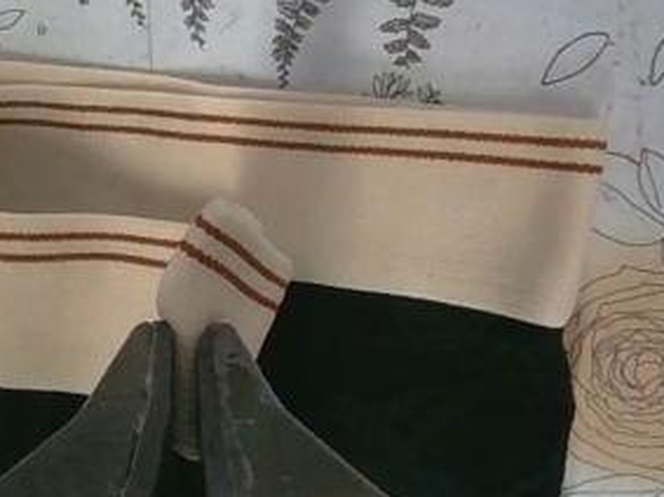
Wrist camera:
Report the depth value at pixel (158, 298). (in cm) 16.0 centimetres
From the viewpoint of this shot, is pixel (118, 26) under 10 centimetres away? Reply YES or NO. NO
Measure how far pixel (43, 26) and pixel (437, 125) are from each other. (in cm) 8.1 centimetres
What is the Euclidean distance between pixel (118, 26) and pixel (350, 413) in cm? 8.5 centimetres
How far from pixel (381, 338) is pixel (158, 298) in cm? 4.5 centimetres
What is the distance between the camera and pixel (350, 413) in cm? 18.9 centimetres
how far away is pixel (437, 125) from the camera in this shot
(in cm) 17.5 centimetres
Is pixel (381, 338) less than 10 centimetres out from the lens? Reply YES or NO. NO
